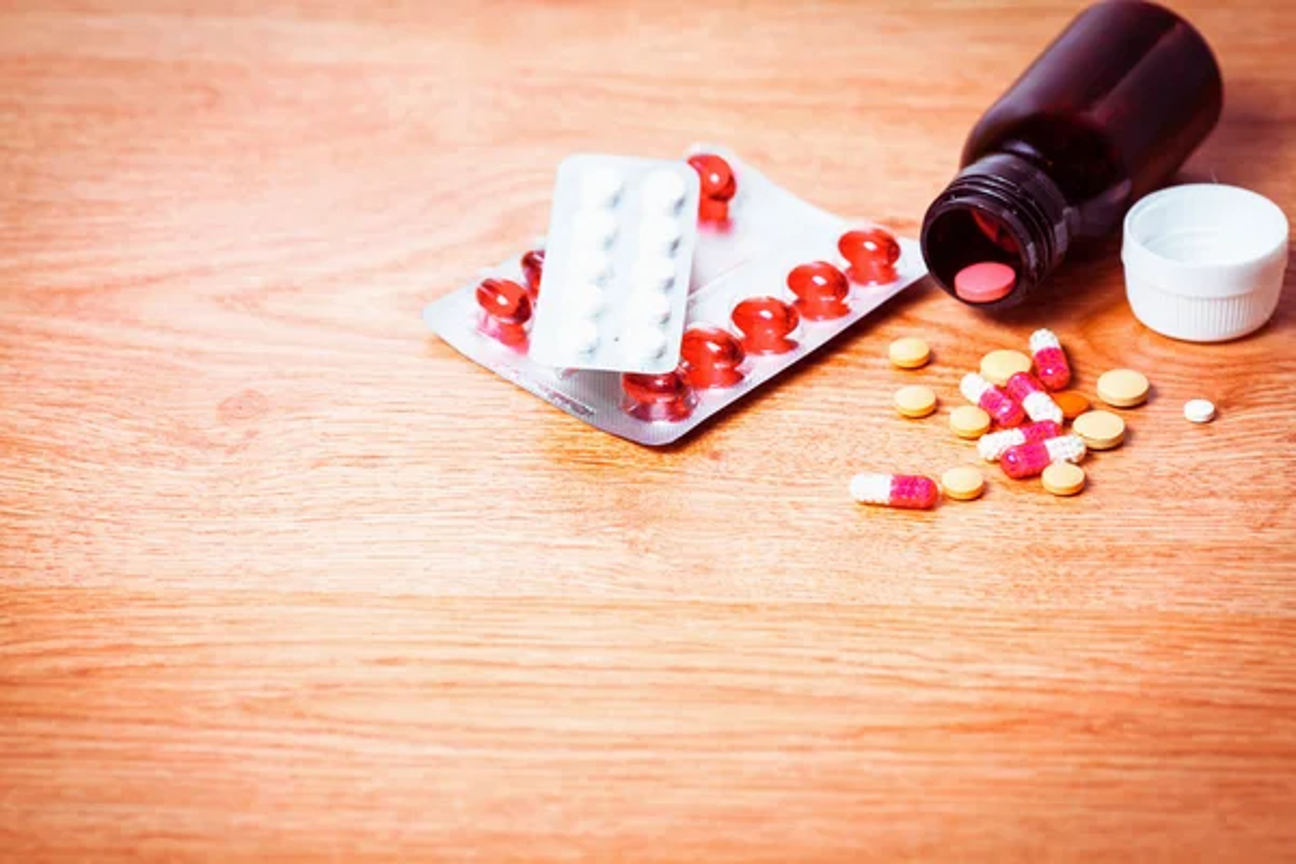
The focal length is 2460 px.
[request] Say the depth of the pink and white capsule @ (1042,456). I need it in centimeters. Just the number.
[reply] 50.6
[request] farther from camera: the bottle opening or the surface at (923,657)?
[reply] bottle opening
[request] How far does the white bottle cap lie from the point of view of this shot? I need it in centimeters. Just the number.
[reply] 54.1
